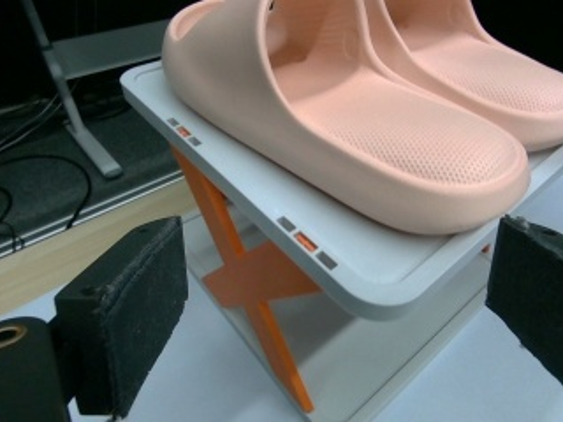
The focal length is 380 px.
the spot at (497, 377) or the spot at (539, 248) in front = the spot at (539, 248)
how much farther the spot at (215, 392) is than the spot at (182, 50) = 0.050 m
the spot at (394, 231) range from camera = 0.171 m
depth to the spot at (453, 65) = 0.231 m
depth of the spot at (539, 113) = 0.191 m
